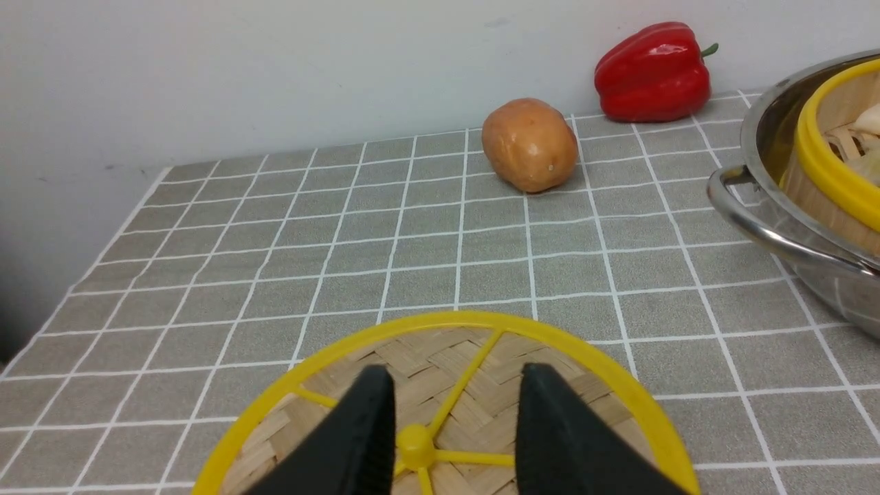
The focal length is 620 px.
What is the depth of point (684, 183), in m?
0.43
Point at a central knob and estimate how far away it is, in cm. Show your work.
Location: (414, 437)
Edge pixels: (409, 424), (421, 467)
Apparent span = sqrt((421 - 409)**2 + (467 - 424)**2) = 45 px
Actual span ~ 1.7 cm
Depth = focal length * actual span / apparent span = 620 * 1.7 / 45 = 23.4 cm
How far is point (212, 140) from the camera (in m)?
0.57
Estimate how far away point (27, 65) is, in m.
0.53
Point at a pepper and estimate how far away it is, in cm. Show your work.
Location: (652, 73)
Edge pixels: (595, 71), (708, 71)
Apparent span = 708 - 595 = 113 px
Actual span ~ 8.4 cm
Depth = focal length * actual span / apparent span = 620 * 8.4 / 113 = 46.1 cm
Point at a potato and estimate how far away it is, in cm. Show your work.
Location: (530, 141)
Edge pixels: (492, 168), (566, 124)
Apparent span = sqrt((566 - 492)**2 + (168 - 124)**2) = 86 px
Actual span ~ 6.0 cm
Depth = focal length * actual span / apparent span = 620 * 6.0 / 86 = 43.3 cm
